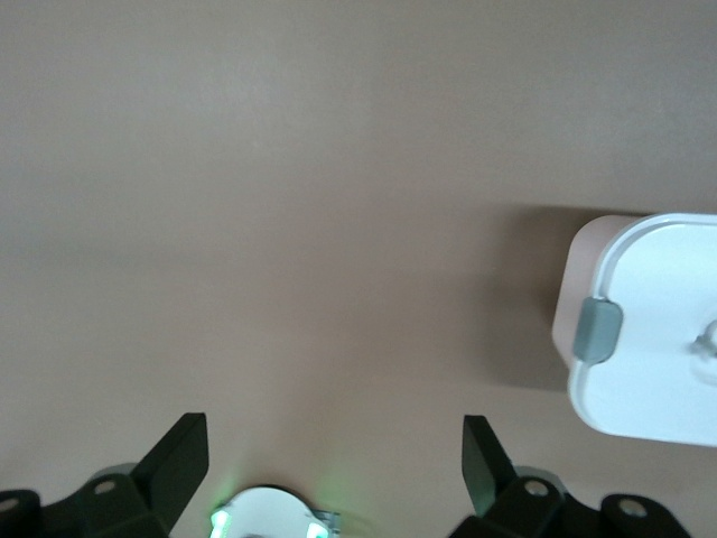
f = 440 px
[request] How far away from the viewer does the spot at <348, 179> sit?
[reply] 548 mm
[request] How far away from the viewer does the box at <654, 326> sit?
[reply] 416 mm
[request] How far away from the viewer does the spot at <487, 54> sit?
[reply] 496 mm
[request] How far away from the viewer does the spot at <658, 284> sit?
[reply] 404 mm
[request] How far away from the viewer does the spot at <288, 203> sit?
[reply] 562 mm
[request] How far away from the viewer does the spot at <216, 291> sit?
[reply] 605 mm
